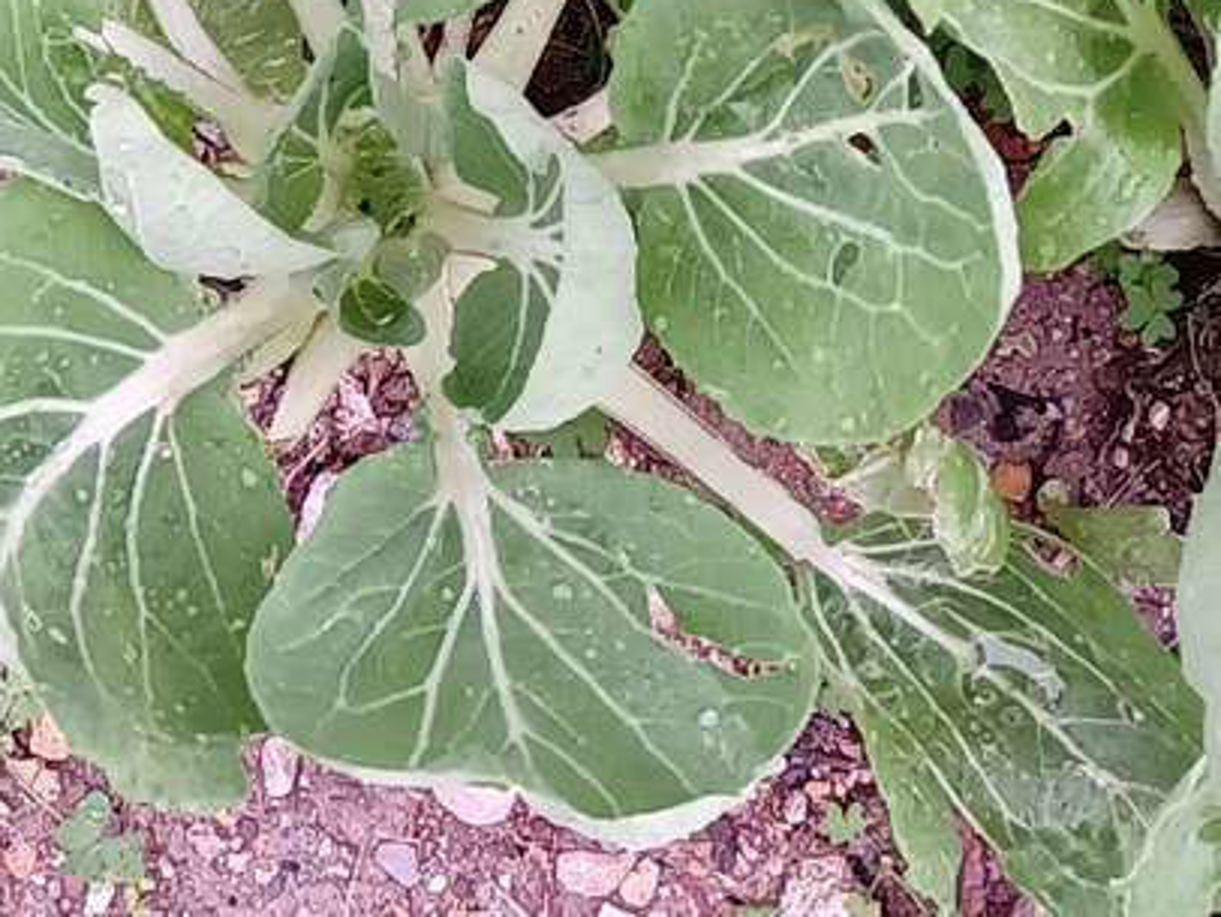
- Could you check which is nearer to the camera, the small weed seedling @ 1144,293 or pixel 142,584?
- Pixel 142,584
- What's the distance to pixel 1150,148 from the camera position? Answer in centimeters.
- 67.4 centimeters
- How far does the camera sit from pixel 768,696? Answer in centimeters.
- 65.1 centimeters
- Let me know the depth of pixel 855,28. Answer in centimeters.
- 63.8 centimeters
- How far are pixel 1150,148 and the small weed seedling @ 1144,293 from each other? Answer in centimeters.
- 16.4 centimeters
